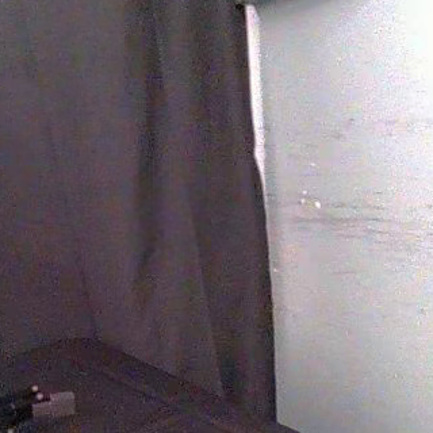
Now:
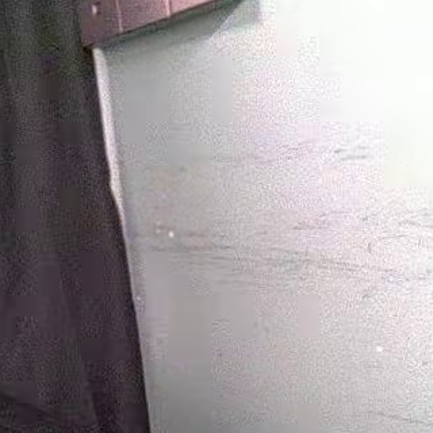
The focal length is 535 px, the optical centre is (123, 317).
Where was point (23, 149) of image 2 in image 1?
[168, 113]
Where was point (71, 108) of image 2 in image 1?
[218, 70]
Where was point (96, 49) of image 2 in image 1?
[249, 6]
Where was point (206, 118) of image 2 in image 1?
[372, 78]
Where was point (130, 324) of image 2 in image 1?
[263, 296]
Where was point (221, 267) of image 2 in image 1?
[373, 241]
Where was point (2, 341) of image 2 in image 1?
[135, 307]
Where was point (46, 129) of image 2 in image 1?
[192, 92]
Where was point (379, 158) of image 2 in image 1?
out of view
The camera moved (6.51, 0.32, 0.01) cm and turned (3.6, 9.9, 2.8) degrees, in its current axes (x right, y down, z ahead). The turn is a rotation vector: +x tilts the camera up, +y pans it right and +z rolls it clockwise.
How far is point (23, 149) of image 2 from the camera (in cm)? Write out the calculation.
In image 1: (168, 113)
Lens distortion: small
Without the rotation = (168, 113) rotated by (-3.6, -9.9, -2.8) degrees = (66, 151)
Shift in x = 66 - 23 = 43 px
Pixels from centre = 66 - 123 = -57 px
Depth = (focal length * move right - pixels from centre * move ahead) / shift = (535 * 6.51 - (-57) * 0.01) / 43 = (3482.85 - (-0.57)) / 43 = 3483.42 / 43 = 81.0 cm
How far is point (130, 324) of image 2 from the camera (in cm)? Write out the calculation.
In image 1: (263, 296)
Lens distortion: small
Without the rotation = (263, 296) rotated by (-3.6, -9.9, -2.8) degrees = (167, 325)
Shift in x = 167 - 130 = 37 px
Pixels from centre = 167 - 123 = 44 px
Depth = (focal length * move right - pixels from centre * move ahead) / shift = (535 * 6.51 - 44 * 0.01) / 37 = (3482.85 - 0.44) / 37 = 3482.41 / 37 = 94.1 cm
